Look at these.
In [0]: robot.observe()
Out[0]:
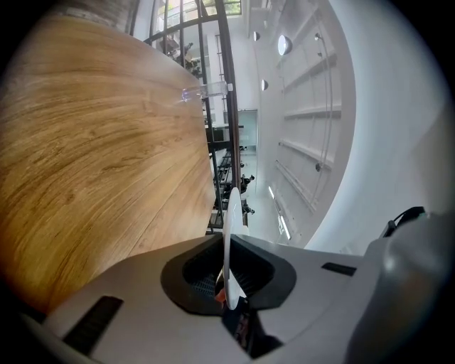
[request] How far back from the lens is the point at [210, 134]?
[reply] 0.86 m
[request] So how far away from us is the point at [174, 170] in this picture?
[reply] 0.38 m
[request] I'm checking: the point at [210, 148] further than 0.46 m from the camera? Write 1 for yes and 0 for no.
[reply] 1
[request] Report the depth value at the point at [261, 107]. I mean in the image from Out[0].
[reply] 4.33 m
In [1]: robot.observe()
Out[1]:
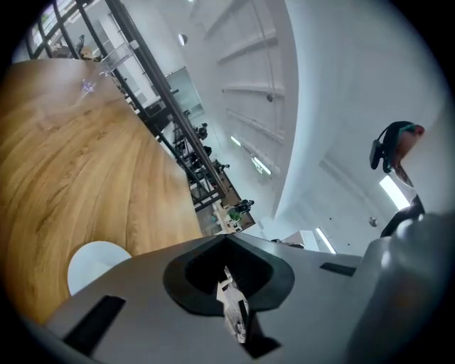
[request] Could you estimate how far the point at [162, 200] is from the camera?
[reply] 0.41 m
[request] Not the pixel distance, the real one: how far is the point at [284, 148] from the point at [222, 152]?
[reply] 4.62 m
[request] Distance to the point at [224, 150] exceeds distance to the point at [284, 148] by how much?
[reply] 4.34 m
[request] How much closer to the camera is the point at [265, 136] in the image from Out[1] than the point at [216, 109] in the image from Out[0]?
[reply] 0.71 m
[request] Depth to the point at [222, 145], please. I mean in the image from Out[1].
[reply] 5.91 m
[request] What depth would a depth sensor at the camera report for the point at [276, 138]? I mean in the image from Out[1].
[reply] 3.12 m
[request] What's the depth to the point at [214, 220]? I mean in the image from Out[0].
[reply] 1.83 m
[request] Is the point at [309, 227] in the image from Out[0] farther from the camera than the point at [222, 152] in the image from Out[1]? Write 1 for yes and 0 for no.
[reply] 0
